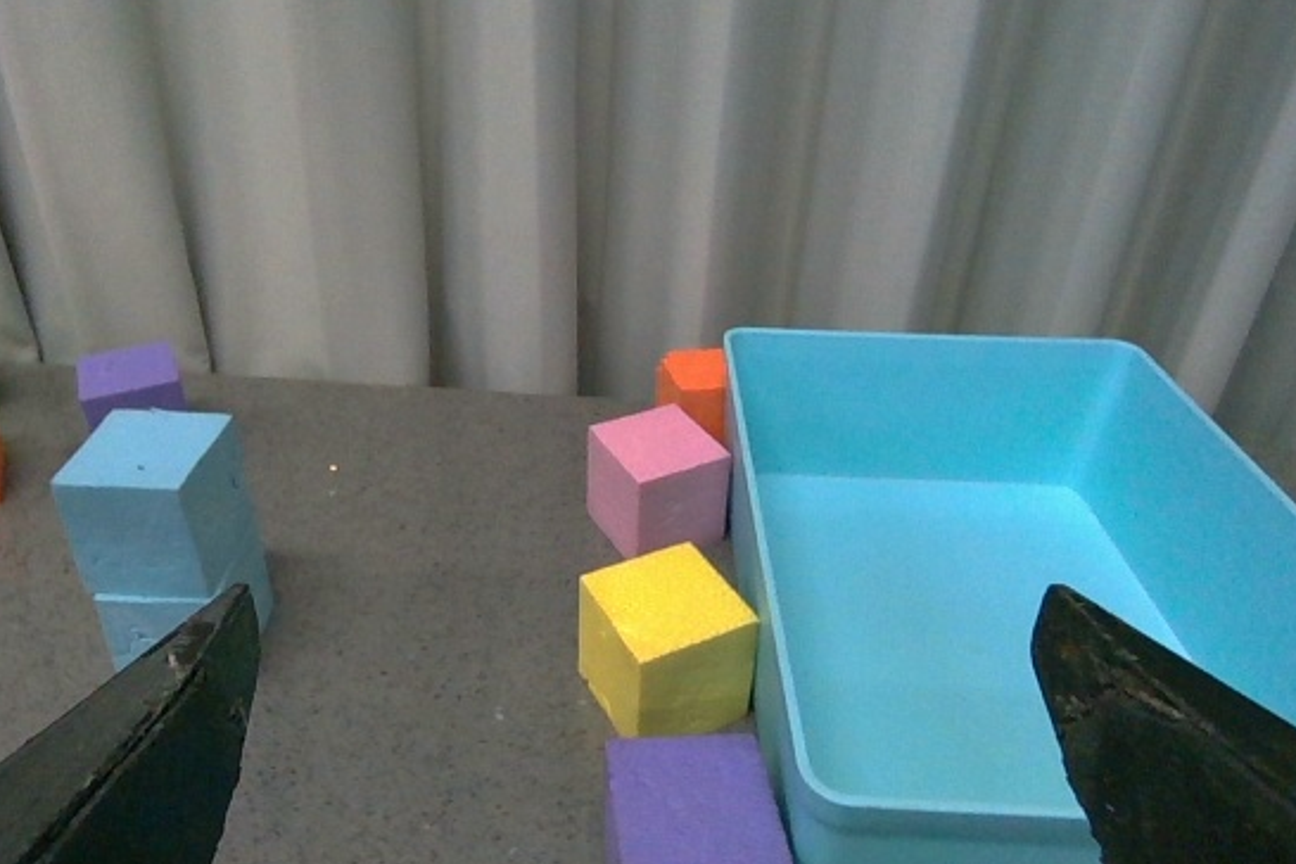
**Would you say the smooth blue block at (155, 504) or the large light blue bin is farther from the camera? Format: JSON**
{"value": "large light blue bin"}

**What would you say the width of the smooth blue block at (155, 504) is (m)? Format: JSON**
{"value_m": 0.078}

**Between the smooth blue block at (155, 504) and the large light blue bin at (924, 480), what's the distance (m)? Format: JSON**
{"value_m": 0.453}

